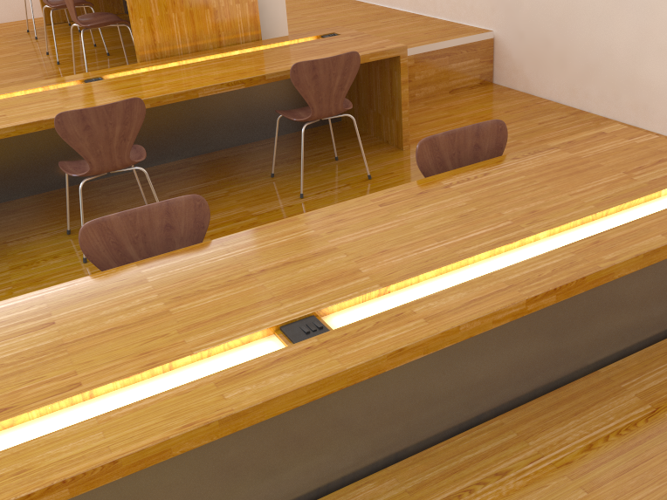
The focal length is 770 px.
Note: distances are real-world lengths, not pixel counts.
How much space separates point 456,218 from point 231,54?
101 inches

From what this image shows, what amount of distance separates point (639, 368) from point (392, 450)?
735mm

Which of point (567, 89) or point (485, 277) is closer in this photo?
point (485, 277)

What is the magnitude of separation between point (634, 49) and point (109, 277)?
3542mm

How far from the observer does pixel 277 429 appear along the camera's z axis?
5.31ft

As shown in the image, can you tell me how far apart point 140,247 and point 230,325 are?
59cm

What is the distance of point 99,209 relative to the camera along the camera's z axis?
4.02m

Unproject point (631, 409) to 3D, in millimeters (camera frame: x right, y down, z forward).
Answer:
(736, 394, 1927)

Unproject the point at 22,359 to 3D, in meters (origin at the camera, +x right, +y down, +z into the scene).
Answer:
(-0.70, 0.25, 1.75)

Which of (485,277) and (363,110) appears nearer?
(485,277)

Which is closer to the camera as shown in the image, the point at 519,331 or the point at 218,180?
the point at 519,331

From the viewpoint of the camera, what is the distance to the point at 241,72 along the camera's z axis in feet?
12.9

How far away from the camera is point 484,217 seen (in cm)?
223

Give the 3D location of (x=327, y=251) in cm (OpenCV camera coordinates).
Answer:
(-2, 0, 211)

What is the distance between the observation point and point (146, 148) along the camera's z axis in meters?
4.48

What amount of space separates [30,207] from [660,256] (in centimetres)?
324

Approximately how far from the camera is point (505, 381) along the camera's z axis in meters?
1.93

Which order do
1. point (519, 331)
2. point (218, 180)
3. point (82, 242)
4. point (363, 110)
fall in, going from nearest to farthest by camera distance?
1. point (519, 331)
2. point (82, 242)
3. point (218, 180)
4. point (363, 110)

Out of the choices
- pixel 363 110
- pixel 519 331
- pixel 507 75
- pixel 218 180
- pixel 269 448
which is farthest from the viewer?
pixel 507 75

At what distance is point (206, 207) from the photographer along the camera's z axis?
2.32 m

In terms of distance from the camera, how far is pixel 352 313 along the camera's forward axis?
1.86 meters

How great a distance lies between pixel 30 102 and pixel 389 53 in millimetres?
1867

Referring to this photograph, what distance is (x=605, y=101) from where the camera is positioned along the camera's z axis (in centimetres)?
474
